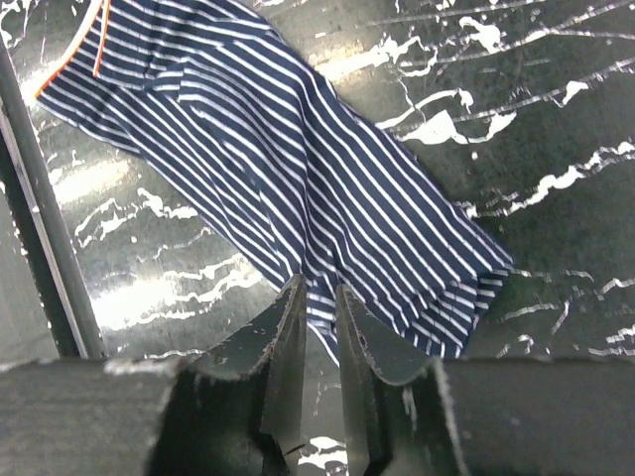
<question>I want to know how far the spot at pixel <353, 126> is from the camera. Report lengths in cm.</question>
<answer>20.2 cm.</answer>
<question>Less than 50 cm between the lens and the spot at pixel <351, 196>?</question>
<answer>Yes.</answer>
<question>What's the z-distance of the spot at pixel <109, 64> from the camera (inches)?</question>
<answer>8.2 in.</answer>
